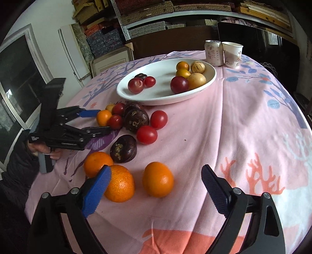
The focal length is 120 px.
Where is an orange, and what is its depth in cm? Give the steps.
Position in the image: (158, 179)
Edges: (142, 176), (174, 183)
Span in pixels = sqrt((174 - 142)^2 + (183 - 176)^2) = 33 px
Real span: about 3.4 cm
Distance from the camera = focal length * real span / span in pixels = 120 * 3.4 / 33 = 12.4 cm
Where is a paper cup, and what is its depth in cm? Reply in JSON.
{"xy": [232, 54], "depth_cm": 25.7}
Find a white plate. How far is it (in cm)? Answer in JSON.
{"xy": [161, 98], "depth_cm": 19.7}
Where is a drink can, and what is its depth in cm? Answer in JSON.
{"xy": [213, 53], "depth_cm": 29.5}
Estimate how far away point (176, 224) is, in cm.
10.0
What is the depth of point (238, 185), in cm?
10.8
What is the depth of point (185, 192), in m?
0.12
